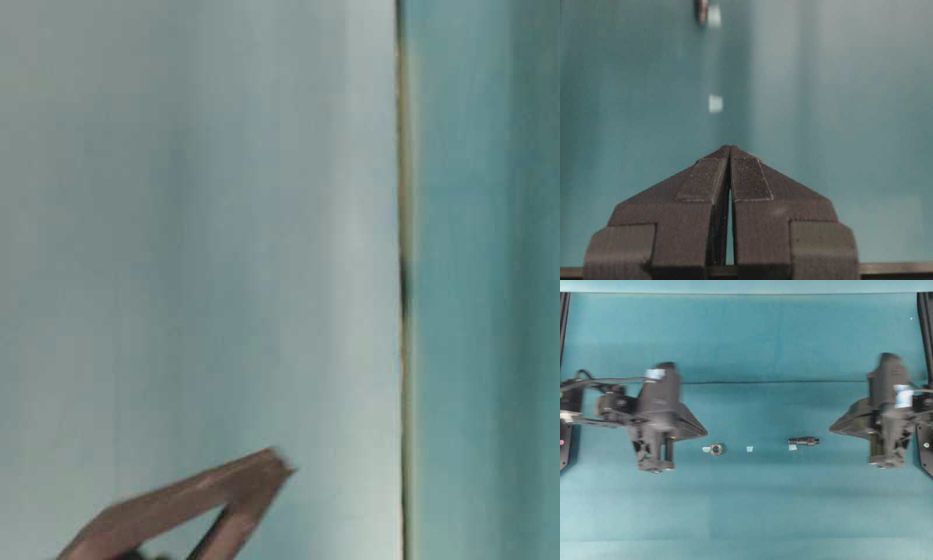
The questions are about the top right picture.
Question: What depth does the camera see the spot at pixel (616, 179) at?
Answer: 324 mm

Question: Find the depth of the spot at pixel (584, 204).
Answer: 318 mm

Question: please estimate depth for the spot at pixel (614, 21)
Answer: 351 mm

Question: Range to the shaft at (702, 11)?
Answer: 356 mm

Question: The shaft at (702, 11) is how far from the spot at pixel (616, 179)?
Answer: 176 mm

Question: What's the depth of the spot at pixel (905, 50) in this frame?
Answer: 361 mm

Question: the depth at the spot at pixel (745, 64)?
Answer: 350 mm

Question: In this picture, how far from the camera is the spot at pixel (787, 36)?
Answer: 358 mm

